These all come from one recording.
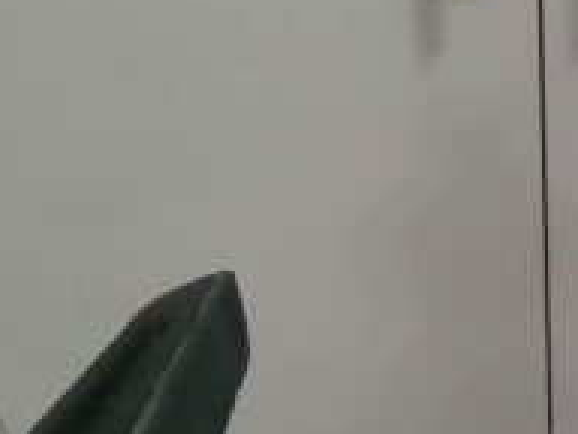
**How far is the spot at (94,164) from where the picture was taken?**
around 25.1 inches

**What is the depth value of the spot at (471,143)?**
around 22.6 inches

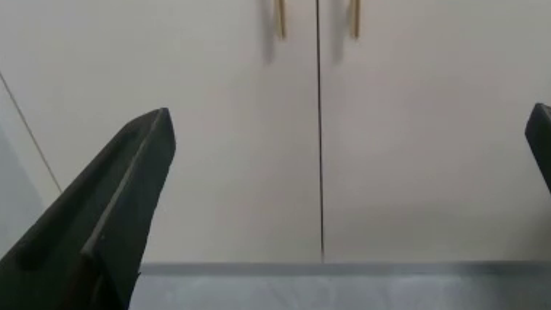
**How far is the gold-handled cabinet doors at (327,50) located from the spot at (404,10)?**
around 3.9 inches

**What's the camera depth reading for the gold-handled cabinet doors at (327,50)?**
around 22.3 inches

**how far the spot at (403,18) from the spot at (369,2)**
around 1.7 inches

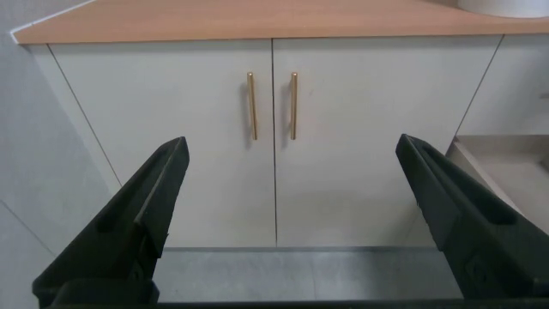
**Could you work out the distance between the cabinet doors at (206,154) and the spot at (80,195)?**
around 11.8 inches

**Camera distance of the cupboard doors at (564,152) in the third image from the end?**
around 22.2 inches

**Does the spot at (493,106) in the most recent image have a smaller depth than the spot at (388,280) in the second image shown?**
yes

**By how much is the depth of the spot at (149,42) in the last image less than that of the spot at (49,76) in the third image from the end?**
4.7 inches

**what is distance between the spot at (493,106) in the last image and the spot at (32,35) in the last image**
around 35.0 inches

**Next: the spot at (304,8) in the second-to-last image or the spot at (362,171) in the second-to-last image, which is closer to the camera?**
the spot at (304,8) in the second-to-last image

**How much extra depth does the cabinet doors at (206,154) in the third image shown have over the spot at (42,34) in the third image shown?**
around 6.9 inches

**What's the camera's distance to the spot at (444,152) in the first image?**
around 22.9 inches

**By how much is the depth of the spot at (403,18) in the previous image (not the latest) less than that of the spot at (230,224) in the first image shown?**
4.4 inches

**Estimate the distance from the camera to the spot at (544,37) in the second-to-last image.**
around 20.9 inches

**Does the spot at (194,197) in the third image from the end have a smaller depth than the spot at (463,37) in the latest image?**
no

